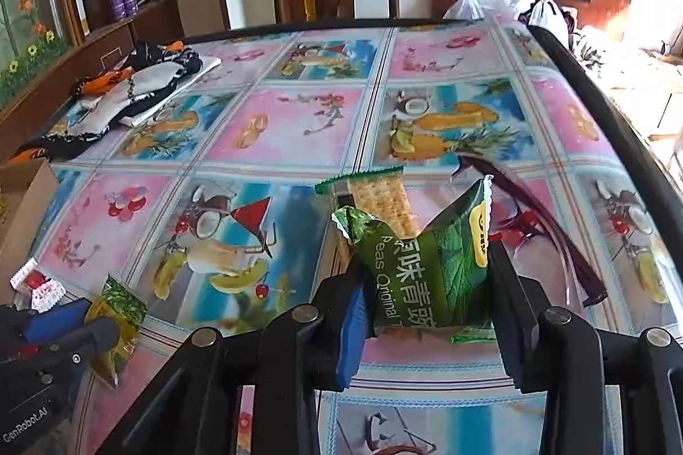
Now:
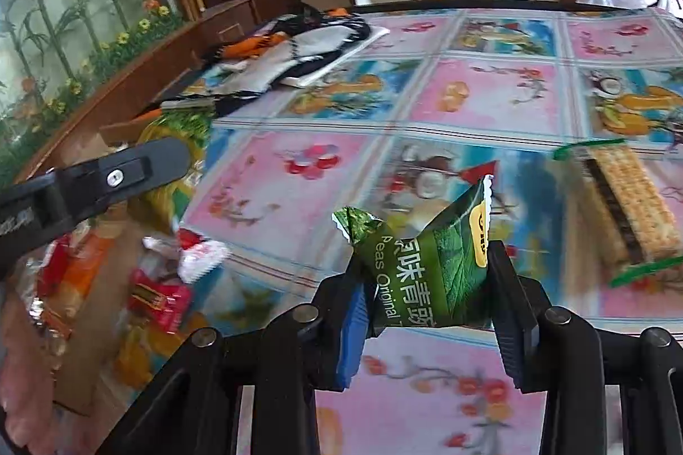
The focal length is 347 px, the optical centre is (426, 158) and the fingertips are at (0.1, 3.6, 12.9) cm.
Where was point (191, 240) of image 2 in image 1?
[39, 280]
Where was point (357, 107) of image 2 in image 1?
[171, 146]
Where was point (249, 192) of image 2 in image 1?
[82, 234]
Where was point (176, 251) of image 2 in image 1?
[29, 291]
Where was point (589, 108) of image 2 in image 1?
[381, 134]
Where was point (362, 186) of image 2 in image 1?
[157, 227]
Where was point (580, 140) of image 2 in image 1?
[355, 171]
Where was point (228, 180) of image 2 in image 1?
[69, 222]
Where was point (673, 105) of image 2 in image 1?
[480, 121]
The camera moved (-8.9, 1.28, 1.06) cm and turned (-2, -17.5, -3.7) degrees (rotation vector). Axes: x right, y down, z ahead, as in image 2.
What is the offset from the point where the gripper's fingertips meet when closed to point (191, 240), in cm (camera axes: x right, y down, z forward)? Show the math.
Same point in image 1: (39, 280)
Lens distortion: too large to triangulate
Depth ≈ 19.0 cm
Right of the camera ≈ -15.9 cm
Down from the camera ≈ 5.5 cm
Offset = (right, down, depth) − fingertips = (-15.9, 5.5, 19.0) − (0.1, 3.6, 12.9) = (-16.0, 1.9, 6.1) cm
Between the fingers? no
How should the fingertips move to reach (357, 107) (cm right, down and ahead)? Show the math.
Same point in image 1: (171, 146)
Lens distortion: too large to triangulate
Depth ≈ 32.0 cm
Right of the camera ≈ -6.5 cm
Down from the camera ≈ -4.9 cm
Offset = (right, down, depth) − fingertips = (-6.5, -4.9, 32.0) − (0.1, 3.6, 12.9) = (-6.6, -8.5, 19.1) cm
Between the fingers? no
